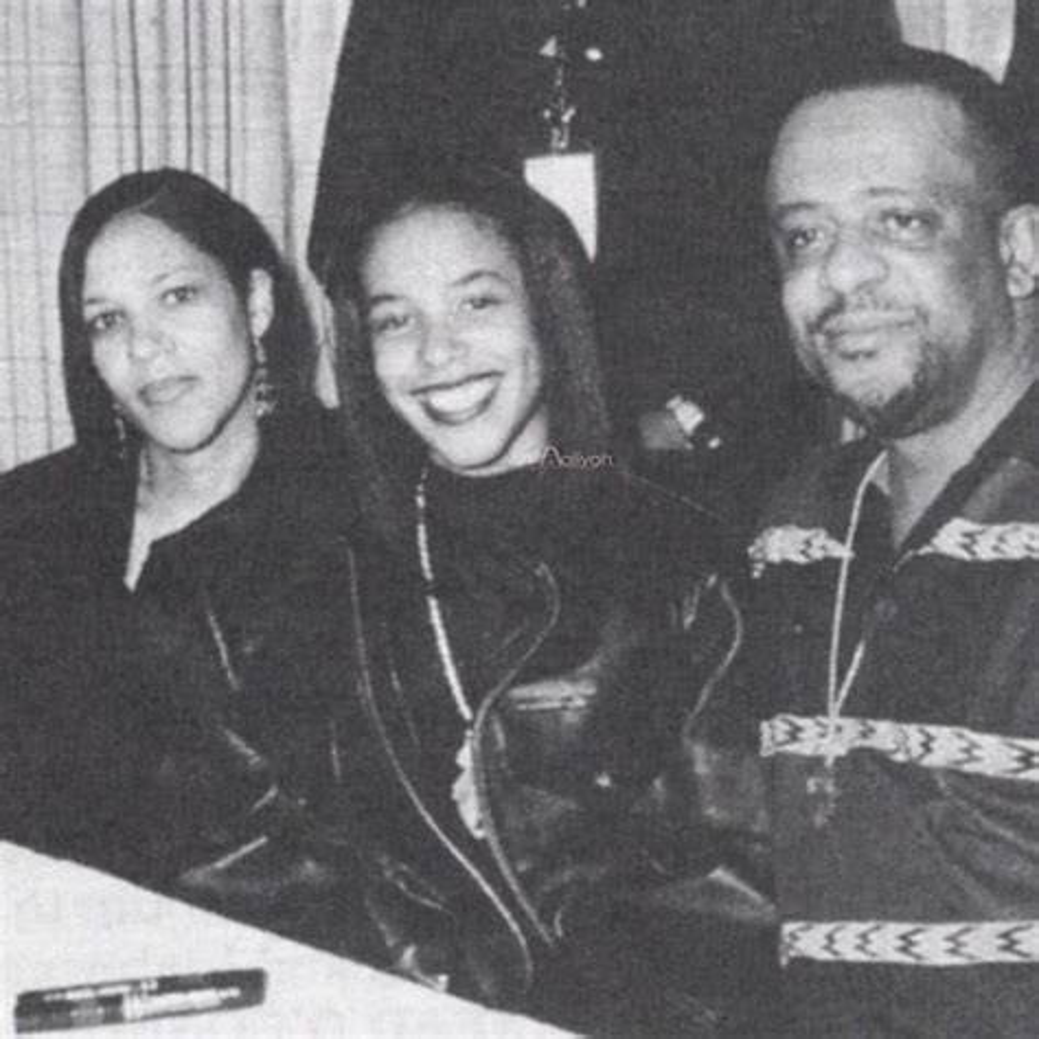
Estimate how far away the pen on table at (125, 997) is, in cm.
105.3
